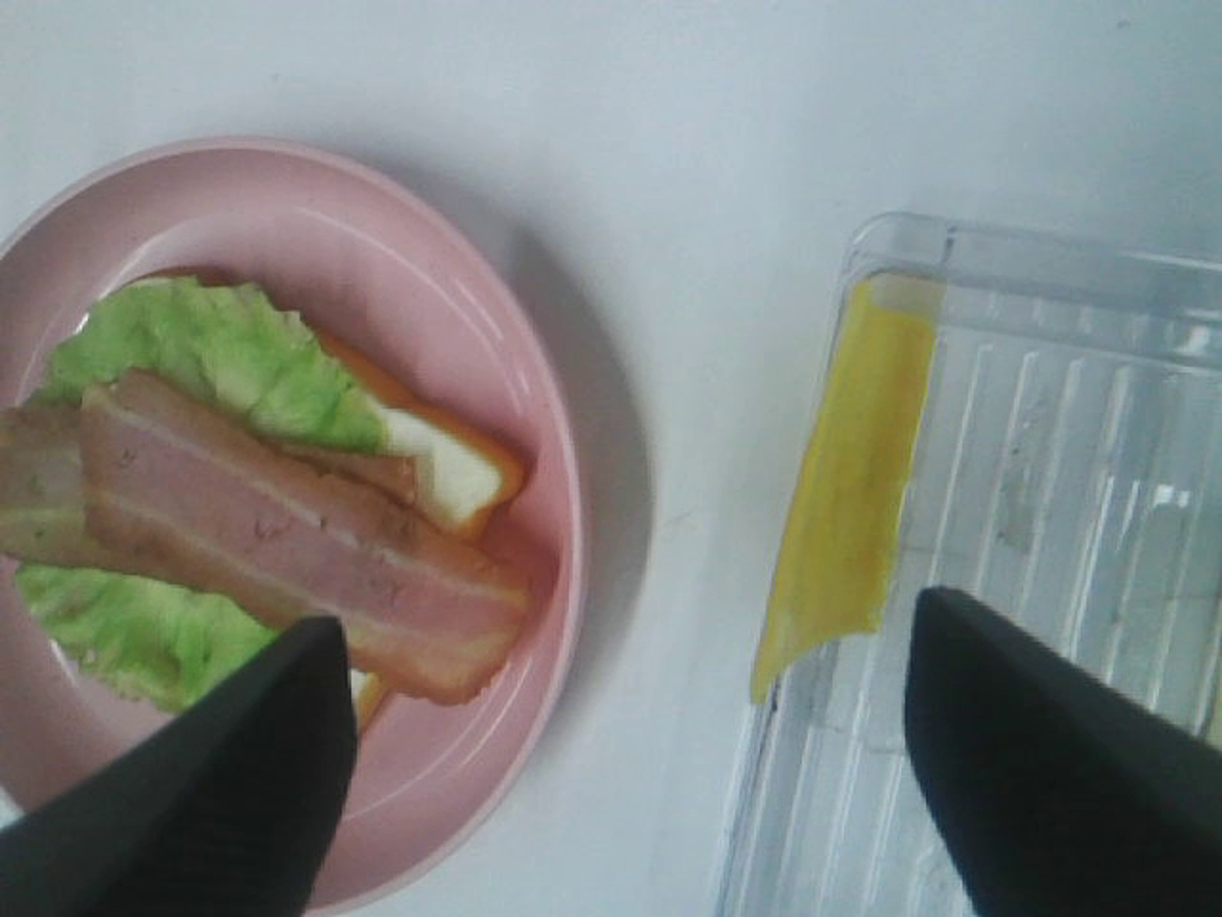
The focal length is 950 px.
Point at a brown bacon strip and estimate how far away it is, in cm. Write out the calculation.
Pixel: (201, 507)
Edge pixels: (80, 443), (505, 660)
Size in the image = √((505 - 80)² + (660 - 443)²) = 477 px
True size ≈ 12.8 cm
Distance from the camera = focal length · true size / size in the image = 950 · 12.8 / 477 = 25.5 cm
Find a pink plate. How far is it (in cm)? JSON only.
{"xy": [346, 249], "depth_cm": 27.7}
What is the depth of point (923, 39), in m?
0.249
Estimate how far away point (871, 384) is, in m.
0.217
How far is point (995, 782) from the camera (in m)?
0.096
